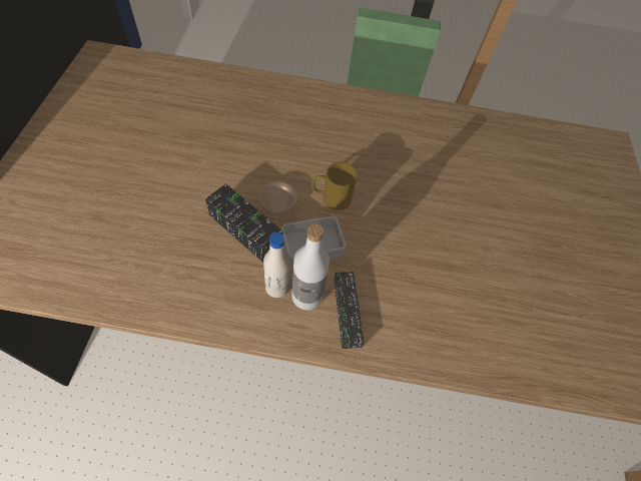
[request] Compute the depth of the mug at (336, 192) in camera coordinates.
[reply] The depth is 117 cm.
[request] How far back from the lens is the bowl at (277, 196)?
[reply] The camera is 124 cm from the bowl at (277, 196).
[request] In this picture, how far from the camera is the bottle at (276, 267)?
[reply] Approximately 96 cm.
[request] What's the z-distance of the spot at pixel (568, 247) from the camera?
[reply] That's 124 cm.
[request] What depth would a depth sensor at the camera report for the spot at pixel (612, 398)?
[reply] 102 cm.
[request] Along the viewing direction, how far away is the spot at pixel (248, 237)?
[reply] Around 109 cm.
[request] Between the spot at pixel (322, 264) and the spot at pixel (203, 388), which is at greater depth?
[reply] I think the spot at pixel (203, 388).
